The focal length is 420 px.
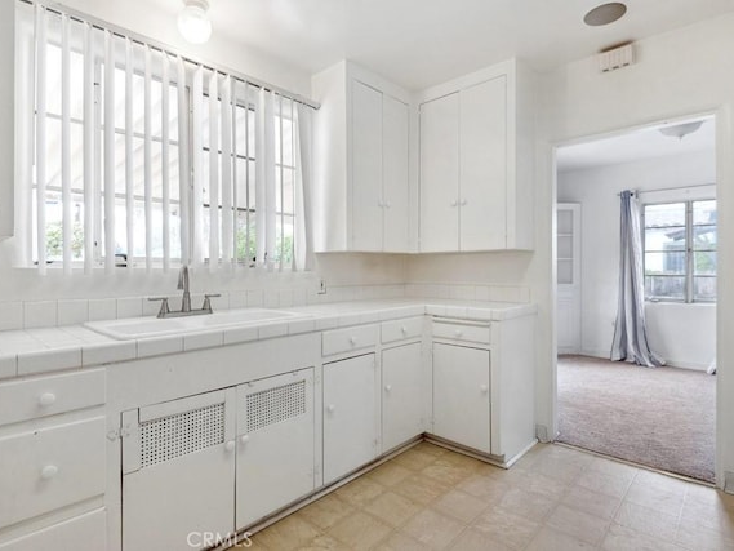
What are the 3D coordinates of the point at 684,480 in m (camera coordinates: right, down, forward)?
(1.73, 1.11, 2.24)

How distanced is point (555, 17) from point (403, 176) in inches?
51.6

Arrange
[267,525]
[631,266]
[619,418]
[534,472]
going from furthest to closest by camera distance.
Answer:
[631,266] > [619,418] > [534,472] > [267,525]

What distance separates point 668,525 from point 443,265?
2.07 meters

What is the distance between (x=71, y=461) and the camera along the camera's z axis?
4.33 feet

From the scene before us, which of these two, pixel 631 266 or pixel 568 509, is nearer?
pixel 568 509

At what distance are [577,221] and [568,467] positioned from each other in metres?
3.94

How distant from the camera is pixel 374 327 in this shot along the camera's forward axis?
2.40 metres

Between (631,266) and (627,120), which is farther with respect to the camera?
(631,266)

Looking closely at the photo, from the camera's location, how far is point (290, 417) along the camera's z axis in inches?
76.5

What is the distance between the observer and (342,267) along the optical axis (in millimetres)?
3052

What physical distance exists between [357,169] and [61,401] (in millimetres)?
2011

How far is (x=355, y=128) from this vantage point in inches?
107

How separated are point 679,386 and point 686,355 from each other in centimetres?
99

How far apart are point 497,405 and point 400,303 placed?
0.89 metres

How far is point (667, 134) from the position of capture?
143 inches

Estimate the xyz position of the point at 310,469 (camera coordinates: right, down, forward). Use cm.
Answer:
(-27, 94, 202)

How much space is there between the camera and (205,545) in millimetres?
1639

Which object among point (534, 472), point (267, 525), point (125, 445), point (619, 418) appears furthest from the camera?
point (619, 418)

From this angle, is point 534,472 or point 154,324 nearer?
point 154,324

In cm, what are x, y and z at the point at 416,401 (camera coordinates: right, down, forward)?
(32, 81, 267)

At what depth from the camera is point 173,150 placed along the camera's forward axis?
2171 millimetres

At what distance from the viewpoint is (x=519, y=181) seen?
8.68 ft
